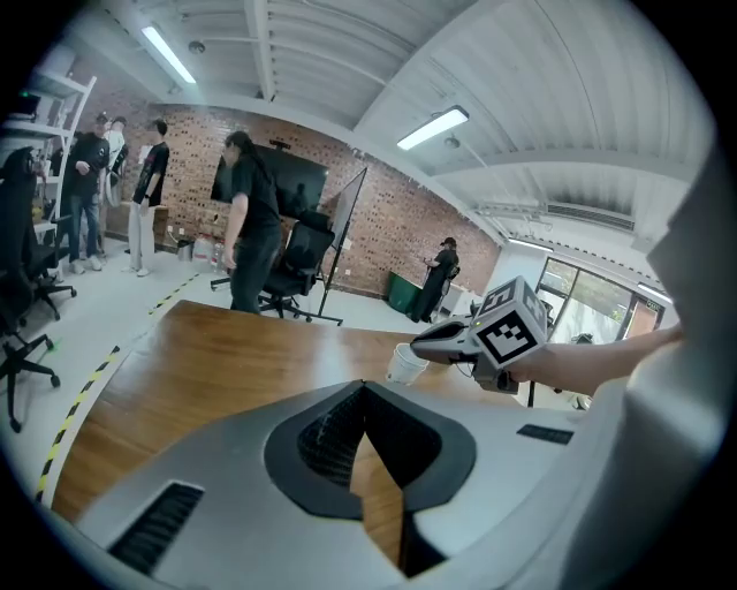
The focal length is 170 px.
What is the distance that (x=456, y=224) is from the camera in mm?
3647

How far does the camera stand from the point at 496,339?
0.158 metres

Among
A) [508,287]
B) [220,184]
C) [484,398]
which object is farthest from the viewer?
[220,184]

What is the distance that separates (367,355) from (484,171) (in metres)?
3.523

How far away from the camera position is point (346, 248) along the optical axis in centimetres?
172.5

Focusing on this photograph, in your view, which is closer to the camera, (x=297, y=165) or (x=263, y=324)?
(x=263, y=324)

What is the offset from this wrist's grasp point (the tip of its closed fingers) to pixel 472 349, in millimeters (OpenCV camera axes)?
(127, 21, 78)

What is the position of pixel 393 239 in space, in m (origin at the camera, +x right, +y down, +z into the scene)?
(0.564, -0.962, 3.226)

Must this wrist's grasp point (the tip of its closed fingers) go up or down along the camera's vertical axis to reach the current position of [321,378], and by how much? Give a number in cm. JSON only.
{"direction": "down", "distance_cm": 13.2}

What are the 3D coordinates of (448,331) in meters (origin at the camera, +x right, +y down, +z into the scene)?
(0.141, 0.070, 0.268)

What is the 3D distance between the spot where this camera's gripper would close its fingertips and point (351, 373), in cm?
30.2

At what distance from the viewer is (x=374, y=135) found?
7.634ft

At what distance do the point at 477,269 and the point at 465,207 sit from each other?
1.799 metres

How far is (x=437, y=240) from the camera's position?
11.815 ft

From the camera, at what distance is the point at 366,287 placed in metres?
3.378

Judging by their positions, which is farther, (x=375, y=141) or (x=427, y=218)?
(x=427, y=218)

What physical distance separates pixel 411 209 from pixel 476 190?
1535 millimetres

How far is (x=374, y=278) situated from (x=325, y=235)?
6.119 feet

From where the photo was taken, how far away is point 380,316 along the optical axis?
2731 millimetres

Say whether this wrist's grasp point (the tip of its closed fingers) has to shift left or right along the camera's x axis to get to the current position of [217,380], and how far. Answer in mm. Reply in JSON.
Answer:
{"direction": "left", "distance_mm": 259}

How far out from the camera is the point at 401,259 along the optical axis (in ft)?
11.302

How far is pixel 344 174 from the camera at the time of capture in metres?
2.515

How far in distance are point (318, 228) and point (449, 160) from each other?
272.8cm

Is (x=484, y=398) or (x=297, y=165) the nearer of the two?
(x=484, y=398)

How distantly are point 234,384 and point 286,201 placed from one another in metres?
2.002

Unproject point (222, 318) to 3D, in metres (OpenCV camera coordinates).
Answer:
(-0.355, 0.074, 0.366)

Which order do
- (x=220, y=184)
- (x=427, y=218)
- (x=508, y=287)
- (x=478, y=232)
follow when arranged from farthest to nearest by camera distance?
(x=478, y=232) → (x=427, y=218) → (x=220, y=184) → (x=508, y=287)
